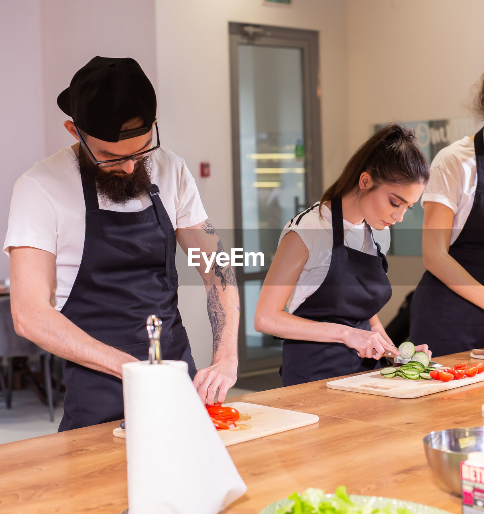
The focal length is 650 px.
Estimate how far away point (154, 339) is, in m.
0.89
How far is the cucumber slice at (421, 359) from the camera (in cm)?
192.2
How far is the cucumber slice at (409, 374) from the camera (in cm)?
180.8
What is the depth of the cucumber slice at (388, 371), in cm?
185.1
